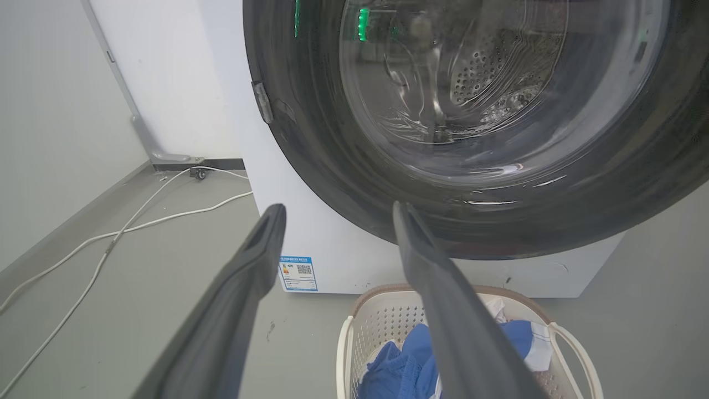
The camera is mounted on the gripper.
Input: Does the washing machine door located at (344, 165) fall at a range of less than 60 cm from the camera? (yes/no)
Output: yes
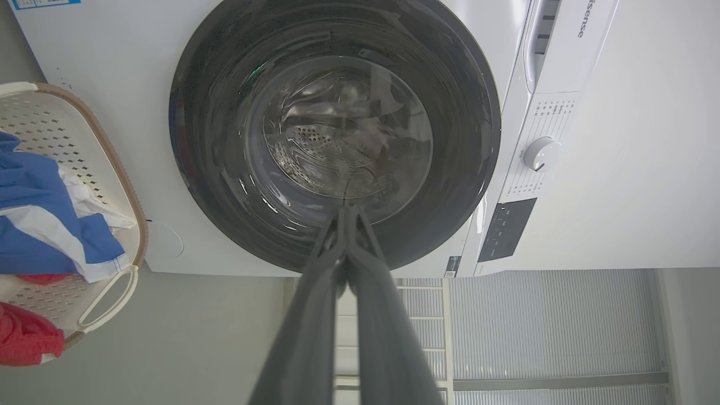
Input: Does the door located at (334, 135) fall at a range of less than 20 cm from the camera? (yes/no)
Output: no
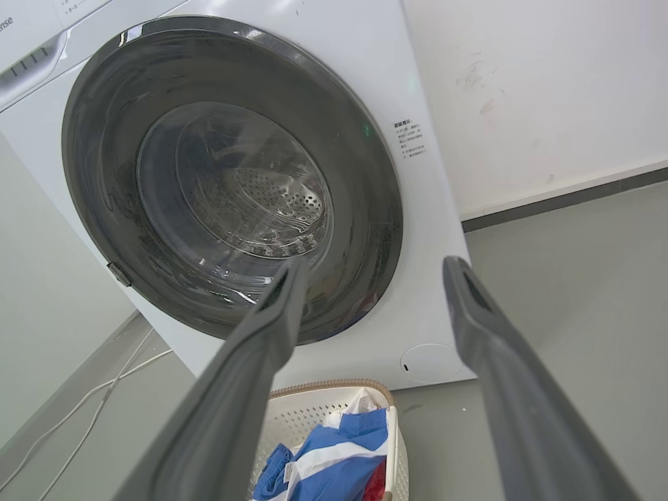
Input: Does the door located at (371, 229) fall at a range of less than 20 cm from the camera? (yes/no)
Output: no
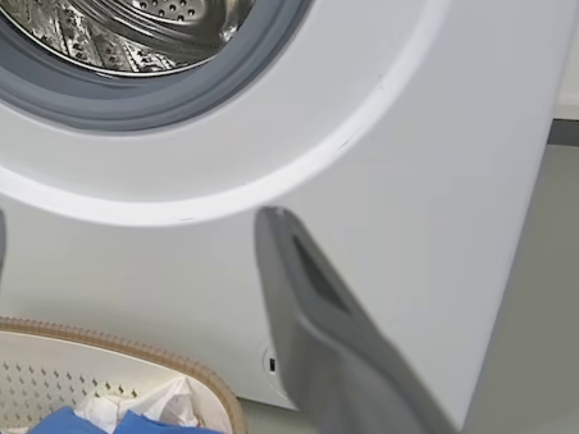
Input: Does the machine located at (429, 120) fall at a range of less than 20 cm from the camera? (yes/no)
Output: no
